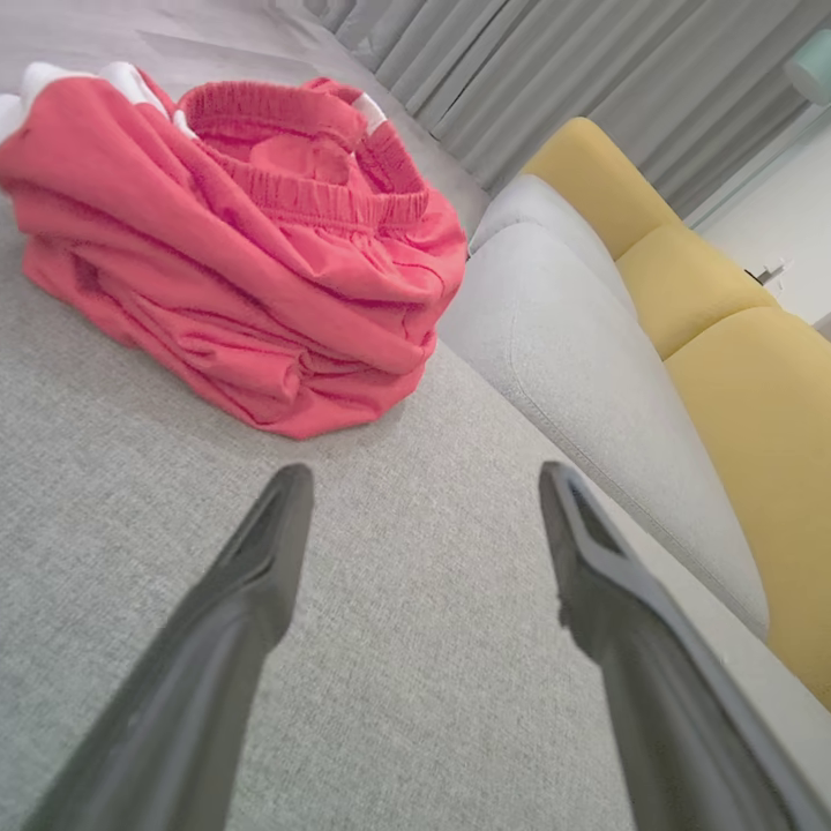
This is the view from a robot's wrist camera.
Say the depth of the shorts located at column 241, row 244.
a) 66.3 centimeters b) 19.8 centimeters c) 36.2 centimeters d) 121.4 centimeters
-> b
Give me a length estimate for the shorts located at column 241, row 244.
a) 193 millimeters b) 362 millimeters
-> a
